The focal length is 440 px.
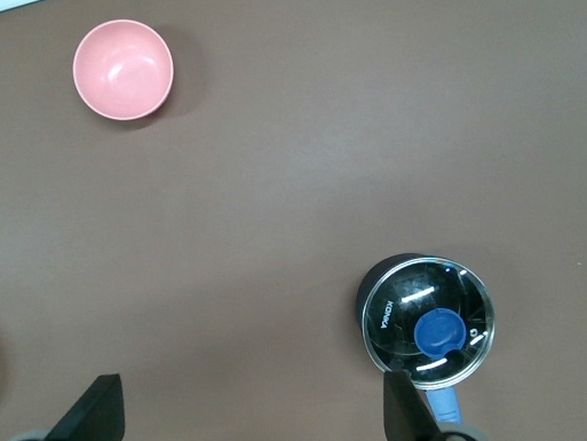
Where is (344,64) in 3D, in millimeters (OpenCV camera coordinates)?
(74, -224, 638)

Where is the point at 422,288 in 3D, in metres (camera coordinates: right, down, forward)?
(0.162, 0.085, 0.561)

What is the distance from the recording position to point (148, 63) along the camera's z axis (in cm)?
63.4

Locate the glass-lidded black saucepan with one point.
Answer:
[426,314]

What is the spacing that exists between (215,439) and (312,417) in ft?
0.486

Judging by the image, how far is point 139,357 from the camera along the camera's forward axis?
0.651m

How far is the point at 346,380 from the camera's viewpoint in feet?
2.147

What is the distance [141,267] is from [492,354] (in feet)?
1.751

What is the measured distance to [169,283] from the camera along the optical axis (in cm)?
64.9

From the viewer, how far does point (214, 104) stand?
2.100 feet

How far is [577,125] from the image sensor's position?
0.644 m

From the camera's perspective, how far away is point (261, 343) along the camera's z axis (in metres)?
0.653

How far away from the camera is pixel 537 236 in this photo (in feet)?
2.135

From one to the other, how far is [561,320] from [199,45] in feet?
2.180

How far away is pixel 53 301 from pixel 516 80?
752mm
